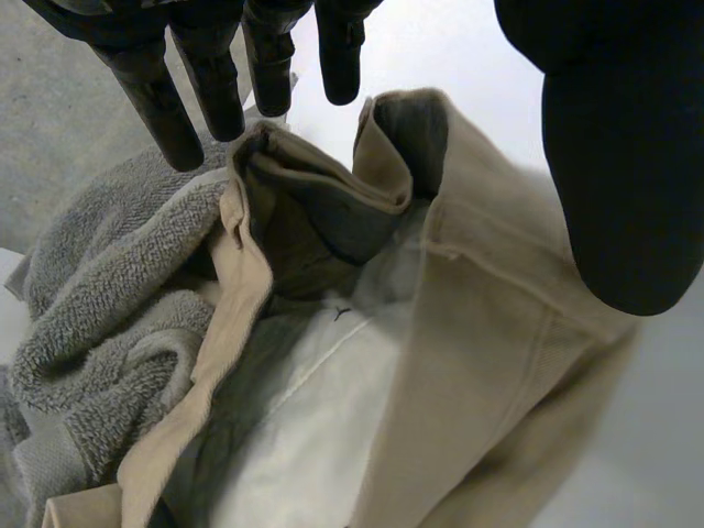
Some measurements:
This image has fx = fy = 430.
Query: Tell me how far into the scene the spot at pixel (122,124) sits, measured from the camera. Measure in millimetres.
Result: about 510 mm
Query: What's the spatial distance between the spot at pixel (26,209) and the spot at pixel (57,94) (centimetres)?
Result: about 14 cm
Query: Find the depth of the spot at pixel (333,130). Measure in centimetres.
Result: about 31 cm
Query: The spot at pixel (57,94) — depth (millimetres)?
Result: about 471 mm
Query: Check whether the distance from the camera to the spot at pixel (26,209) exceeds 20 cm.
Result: yes
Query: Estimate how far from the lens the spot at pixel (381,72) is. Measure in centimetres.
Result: about 28 cm
